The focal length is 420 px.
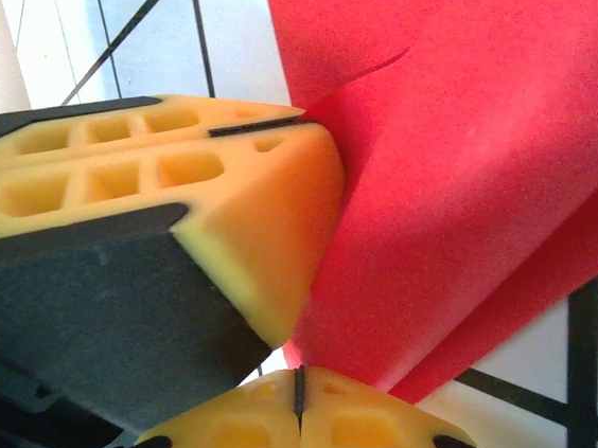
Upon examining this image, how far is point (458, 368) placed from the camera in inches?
2.86

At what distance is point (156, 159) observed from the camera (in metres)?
0.07

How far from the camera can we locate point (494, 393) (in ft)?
0.23

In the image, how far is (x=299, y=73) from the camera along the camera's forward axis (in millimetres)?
87

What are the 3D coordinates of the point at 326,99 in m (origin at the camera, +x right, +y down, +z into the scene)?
(0.005, -0.025, 0.083)

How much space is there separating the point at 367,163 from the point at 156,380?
5.1cm

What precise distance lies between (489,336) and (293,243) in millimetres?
35

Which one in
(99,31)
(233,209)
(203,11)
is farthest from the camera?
(99,31)

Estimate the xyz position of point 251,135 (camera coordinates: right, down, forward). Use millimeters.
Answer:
(-9, -16, 77)

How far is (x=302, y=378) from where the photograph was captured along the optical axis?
0.268 ft

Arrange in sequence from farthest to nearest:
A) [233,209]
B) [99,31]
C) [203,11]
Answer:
[99,31] > [203,11] > [233,209]

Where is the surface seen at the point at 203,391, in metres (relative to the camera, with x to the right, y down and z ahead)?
(-0.018, 0.031, 0.077)

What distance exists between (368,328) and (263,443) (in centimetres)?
2.7

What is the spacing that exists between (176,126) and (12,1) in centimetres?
49.2

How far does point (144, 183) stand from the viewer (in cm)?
6.5

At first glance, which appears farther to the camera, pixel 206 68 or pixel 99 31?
pixel 99 31

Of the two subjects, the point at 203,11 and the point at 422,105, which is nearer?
the point at 422,105

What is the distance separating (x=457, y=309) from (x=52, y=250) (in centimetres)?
5.9

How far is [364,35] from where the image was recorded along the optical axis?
73mm

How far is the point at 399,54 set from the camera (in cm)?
6.9

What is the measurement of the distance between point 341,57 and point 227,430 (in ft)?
0.23

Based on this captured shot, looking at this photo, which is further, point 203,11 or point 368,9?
point 203,11

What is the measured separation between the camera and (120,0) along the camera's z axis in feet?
0.57
